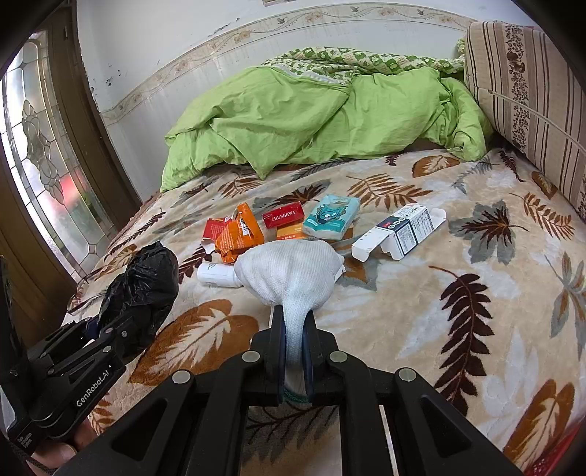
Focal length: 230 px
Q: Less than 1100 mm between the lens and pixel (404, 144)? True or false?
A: True
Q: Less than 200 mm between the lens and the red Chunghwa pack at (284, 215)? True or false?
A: False
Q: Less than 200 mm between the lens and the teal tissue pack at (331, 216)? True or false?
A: False
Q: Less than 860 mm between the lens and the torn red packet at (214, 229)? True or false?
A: True
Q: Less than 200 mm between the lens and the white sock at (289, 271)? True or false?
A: True
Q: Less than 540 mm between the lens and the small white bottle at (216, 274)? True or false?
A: True
